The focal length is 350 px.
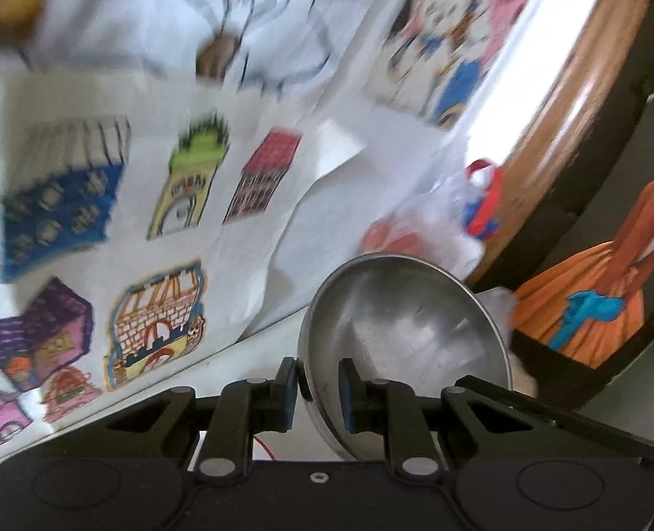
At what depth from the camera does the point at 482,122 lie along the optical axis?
18.07 inches

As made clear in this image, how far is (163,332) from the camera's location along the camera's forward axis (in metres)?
0.21

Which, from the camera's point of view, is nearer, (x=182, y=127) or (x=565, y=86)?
(x=182, y=127)

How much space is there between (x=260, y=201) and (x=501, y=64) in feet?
1.31

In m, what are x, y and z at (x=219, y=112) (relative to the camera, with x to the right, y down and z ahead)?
(-0.048, -0.070, 0.142)

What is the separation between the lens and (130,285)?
168 mm

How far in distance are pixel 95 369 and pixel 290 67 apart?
210mm

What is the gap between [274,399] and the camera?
3.94 inches

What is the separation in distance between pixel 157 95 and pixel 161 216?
0.07 m

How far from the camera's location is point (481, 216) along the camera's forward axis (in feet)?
1.35

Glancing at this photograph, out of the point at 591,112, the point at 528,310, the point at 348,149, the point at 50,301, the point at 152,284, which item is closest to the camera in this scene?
the point at 50,301

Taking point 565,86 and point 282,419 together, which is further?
point 565,86

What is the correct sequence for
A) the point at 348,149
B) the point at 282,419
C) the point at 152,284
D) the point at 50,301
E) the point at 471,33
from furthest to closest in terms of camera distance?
the point at 471,33 → the point at 348,149 → the point at 152,284 → the point at 50,301 → the point at 282,419

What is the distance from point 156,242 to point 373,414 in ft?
0.45

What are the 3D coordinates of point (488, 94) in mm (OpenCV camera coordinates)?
(234, -250, 417)

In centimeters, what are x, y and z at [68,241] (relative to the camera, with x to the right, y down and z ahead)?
(-11.0, -1.2, 11.7)

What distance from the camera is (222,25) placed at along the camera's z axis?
0.11 m

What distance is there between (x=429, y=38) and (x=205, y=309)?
0.889 ft

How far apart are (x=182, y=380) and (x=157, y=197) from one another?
17.8 centimetres

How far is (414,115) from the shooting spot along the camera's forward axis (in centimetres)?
29.6

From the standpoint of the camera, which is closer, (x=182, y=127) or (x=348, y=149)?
(x=182, y=127)

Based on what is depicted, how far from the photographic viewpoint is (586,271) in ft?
2.34

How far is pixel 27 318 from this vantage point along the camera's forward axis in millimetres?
114
